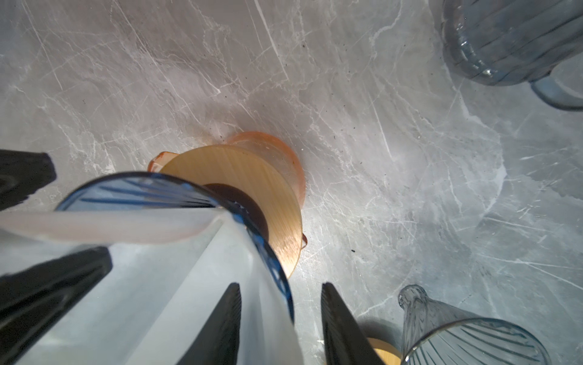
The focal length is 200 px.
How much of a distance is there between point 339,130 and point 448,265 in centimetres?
18.6

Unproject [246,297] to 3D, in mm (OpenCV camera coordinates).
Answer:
(-15, 46, 83)

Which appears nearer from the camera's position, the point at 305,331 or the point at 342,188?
the point at 342,188

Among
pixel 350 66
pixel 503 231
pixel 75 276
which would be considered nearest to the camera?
pixel 75 276

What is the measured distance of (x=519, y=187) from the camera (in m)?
0.205

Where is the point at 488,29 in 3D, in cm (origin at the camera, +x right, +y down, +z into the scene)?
(14.5, -9.7, 14.4)

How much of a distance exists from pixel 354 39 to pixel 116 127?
25.7cm

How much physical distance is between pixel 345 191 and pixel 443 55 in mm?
147

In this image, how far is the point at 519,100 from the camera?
190 mm

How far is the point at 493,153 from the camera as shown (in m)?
0.201

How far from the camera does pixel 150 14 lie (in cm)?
19.6

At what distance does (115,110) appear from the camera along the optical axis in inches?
8.52

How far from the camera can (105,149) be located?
226mm

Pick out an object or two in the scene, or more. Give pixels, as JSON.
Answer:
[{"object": "blue glass dripper", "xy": [141, 189]}, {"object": "white coffee filter", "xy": [104, 226]}]

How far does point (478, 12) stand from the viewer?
14.6cm

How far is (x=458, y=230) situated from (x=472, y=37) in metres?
0.170

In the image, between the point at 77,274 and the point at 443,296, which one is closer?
the point at 77,274

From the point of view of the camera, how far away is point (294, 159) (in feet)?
0.691
